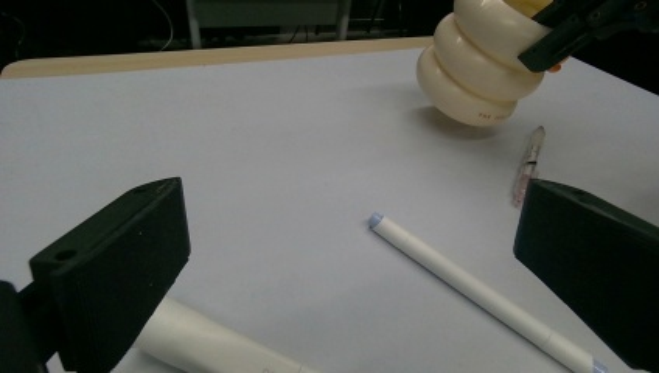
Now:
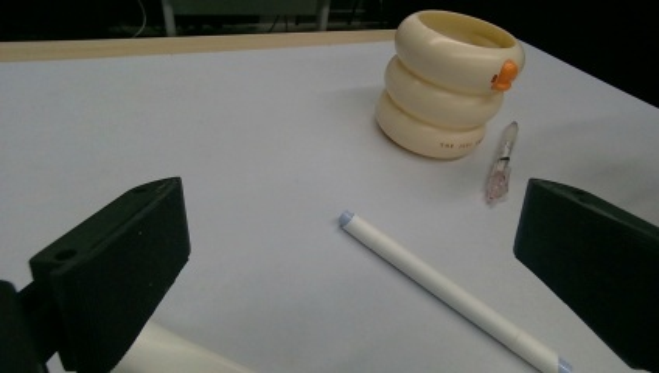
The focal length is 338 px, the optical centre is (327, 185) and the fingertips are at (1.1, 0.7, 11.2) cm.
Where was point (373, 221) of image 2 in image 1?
[402, 222]
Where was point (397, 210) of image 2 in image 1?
[425, 212]
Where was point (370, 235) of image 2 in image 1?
[399, 236]
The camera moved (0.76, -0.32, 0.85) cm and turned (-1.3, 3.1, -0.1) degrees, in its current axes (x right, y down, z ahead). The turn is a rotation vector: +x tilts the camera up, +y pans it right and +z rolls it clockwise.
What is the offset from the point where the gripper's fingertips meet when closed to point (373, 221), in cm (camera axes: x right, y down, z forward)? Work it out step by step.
Same point in image 1: (402, 222)
Lens distortion: small, but the shift is too small to rely on once the turn is undone
Estimated depth: about 23.0 cm
Right of the camera = (x - centre x) * depth / focal length = (373 - 327) * 23.0 / 338 = 3.1 cm
Down from the camera = (y - centre y) * depth / focal length = (221 - 185) * 23.0 / 338 = 2.4 cm
Offset = (right, down, depth) - fingertips = (3.1, 2.4, 23.0) - (1.1, 0.7, 11.2) = (2.0, 1.7, 11.8) cm
Is that point where the fingertips would close? no
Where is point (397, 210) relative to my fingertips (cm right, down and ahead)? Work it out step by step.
Same point in image 1: (425, 212)
Lens distortion: small
With the camera's turn undone = (425, 212) rotated by (1.3, -3.1, 0.1) degrees = (405, 204)
Parallax in x = 405 - 397 = 8 px, too small to triangulate
Estimated depth: about 24.2 cm
Right of the camera = (x - centre x) * depth / focal length = (397 - 327) * 24.2 / 338 = 5.0 cm
Down from the camera = (y - centre y) * depth / focal length = (210 - 185) * 24.2 / 338 = 1.8 cm
Offset = (right, down, depth) - fingertips = (5.0, 1.8, 24.2) - (1.1, 0.7, 11.2) = (3.9, 1.1, 13.0) cm
Is that point where the fingertips would close? no
